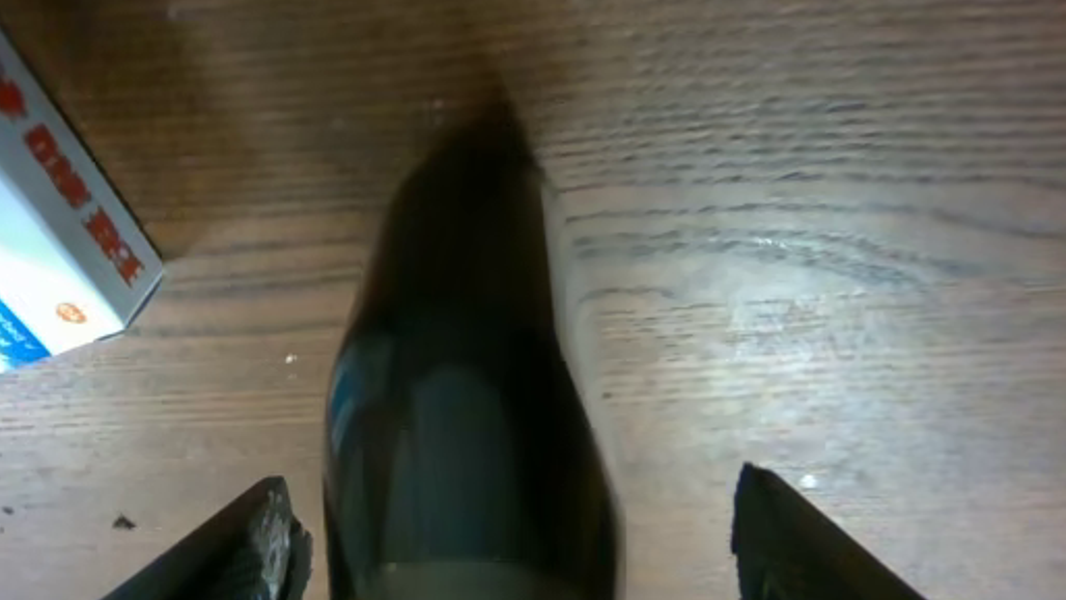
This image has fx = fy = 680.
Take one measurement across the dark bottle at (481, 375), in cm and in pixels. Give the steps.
Physical size ≈ 2.9 cm
Opposite edges: (334, 375), (569, 375)
Size in the image = 569 - 334 = 235 px
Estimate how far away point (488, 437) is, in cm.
7.2
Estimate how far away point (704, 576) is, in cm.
19.0
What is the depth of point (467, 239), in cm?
10.1
